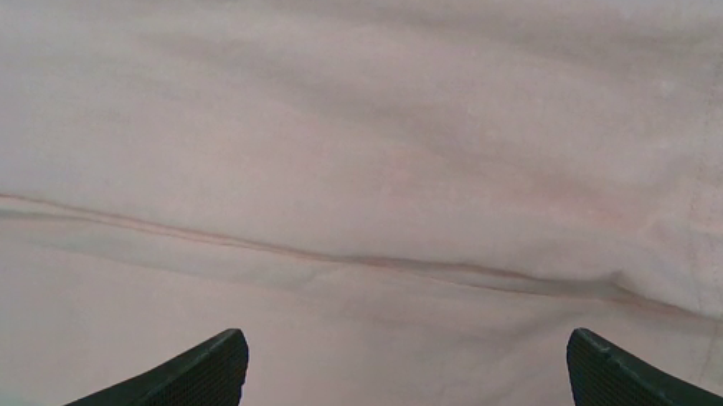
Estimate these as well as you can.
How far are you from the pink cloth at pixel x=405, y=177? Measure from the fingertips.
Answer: 9.7 cm
